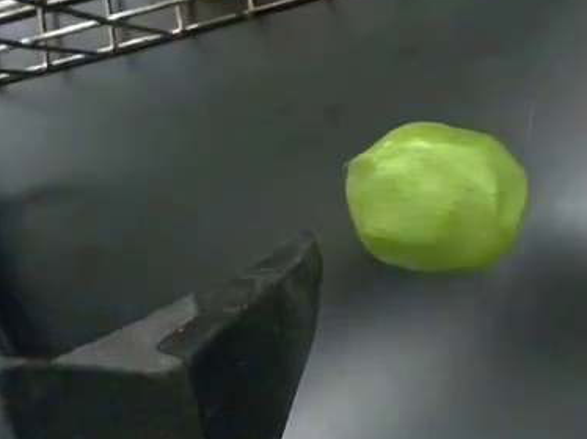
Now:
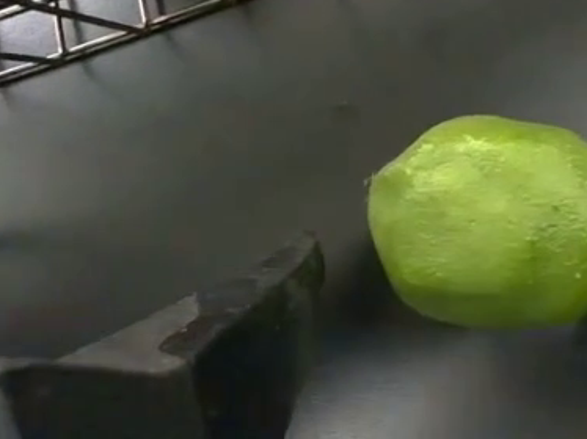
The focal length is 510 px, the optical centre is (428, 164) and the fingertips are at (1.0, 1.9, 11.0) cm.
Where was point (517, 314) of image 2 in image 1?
[444, 260]
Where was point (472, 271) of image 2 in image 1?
[414, 229]
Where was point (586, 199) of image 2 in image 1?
[490, 185]
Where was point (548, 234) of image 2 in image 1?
[464, 206]
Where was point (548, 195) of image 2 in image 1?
[465, 180]
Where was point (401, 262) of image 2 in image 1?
[366, 221]
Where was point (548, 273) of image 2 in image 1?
[464, 233]
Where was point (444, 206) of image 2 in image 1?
[396, 184]
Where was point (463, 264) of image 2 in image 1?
[408, 224]
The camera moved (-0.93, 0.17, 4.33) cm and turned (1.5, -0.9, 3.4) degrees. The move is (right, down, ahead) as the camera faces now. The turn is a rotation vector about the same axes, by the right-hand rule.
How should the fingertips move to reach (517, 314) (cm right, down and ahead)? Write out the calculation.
In image 1: (444, 260)
Lens distortion: small
Without the rotation = (444, 260) rotated by (-1.5, 0.9, -3.4) degrees = (458, 273)
Parallax in x = 458 − 517 = -59 px
Pixels from centre = 458 − 428 = 30 px
Depth = (focal length × move right − pixels from centre × move ahead) / parallax = (510 × (-0.93) − 30 × 4.33) / (-59) = (-474.3 − 129.9) / (-59) = -604.2 / (-59) = 10.2 cm
Right of the camera = (x − centre x) × depth / focal length = (517 − 428) × 10.2 / 510 = 1.8 cm
Down from the camera = (y − centre y) × depth / focal length = (314 − 164) × 10.2 / 510 = 3.0 cm
From the fingertips = (right, down, depth) − fingertips = (1.8, 3.0, 10.2) − (1.0, 1.9, 11.0) = (0.8, 1.1, -0.8) cm
Between the fingers? yes
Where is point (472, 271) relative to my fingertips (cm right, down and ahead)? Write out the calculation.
In image 1: (414, 229)
Lens distortion: small
Without the rotation = (414, 229) rotated by (-1.5, 0.9, -3.4) degrees = (426, 243)
Parallax in x = 426 − 472 = -46 px
Pixels from centre = 426 − 428 = -2 px
Depth = (focal length × move right − pixels from centre × move ahead) / parallax = (510 × (-0.93) − (-2) × 4.33) / (-46) = (-474.3 − (-8.66)) / (-46) = -465.64 / (-46) = 10.1 cm
Right of the camera = (x − centre x) × depth / focal length = (472 − 428) × 10.1 / 510 = 0.9 cm
Down from the camera = (y − centre y) × depth / focal length = (271 − 164) × 10.1 / 510 = 2.1 cm
From the fingertips = (right, down, depth) − fingertips = (0.9, 2.1, 10.1) − (1.0, 1.9, 11.0) = (-0.1, 0.2, -0.9) cm
Between the fingers? yes
